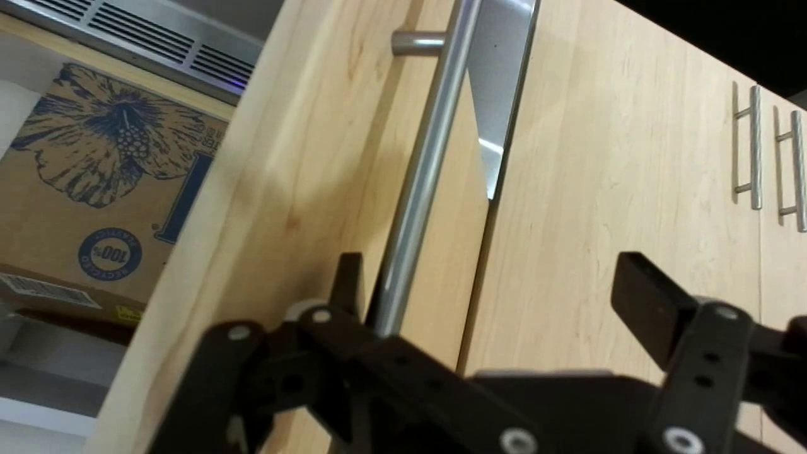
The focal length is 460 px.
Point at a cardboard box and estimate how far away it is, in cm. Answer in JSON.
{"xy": [104, 164], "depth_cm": 41.1}
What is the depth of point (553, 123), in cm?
57.0
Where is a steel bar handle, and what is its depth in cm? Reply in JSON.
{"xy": [752, 186], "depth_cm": 66.4}
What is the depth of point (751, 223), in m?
0.65
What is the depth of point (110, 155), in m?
0.41
